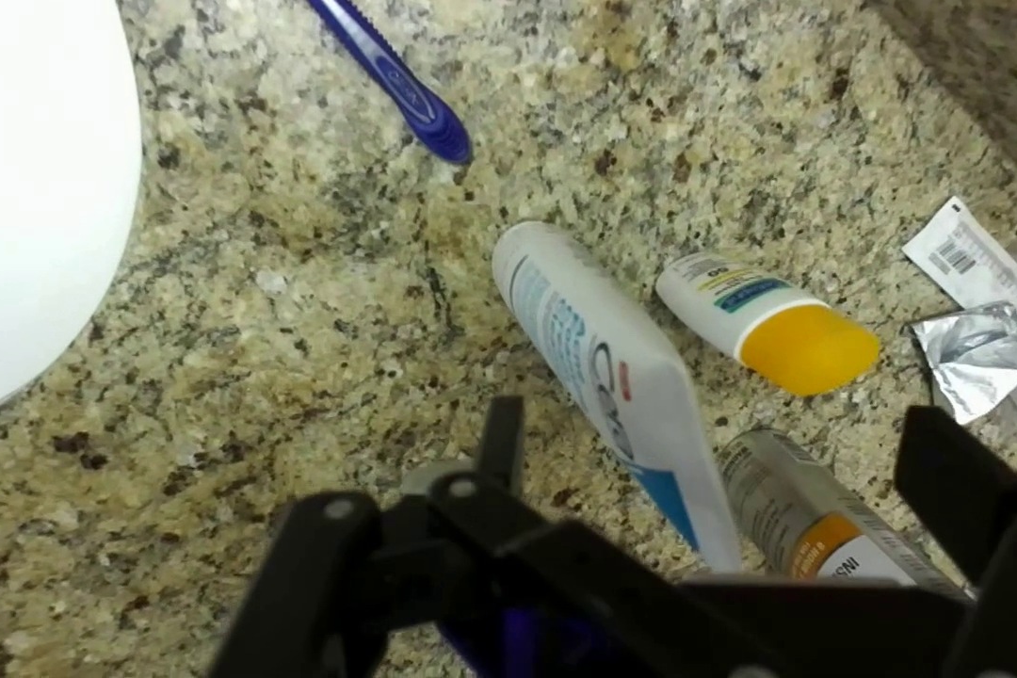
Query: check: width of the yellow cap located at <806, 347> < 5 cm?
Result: Yep.
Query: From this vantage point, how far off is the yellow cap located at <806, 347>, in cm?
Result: 22.9 cm.
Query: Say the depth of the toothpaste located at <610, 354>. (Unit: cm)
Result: 14.6 cm.
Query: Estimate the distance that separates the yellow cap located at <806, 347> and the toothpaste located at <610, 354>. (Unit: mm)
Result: 107 mm.
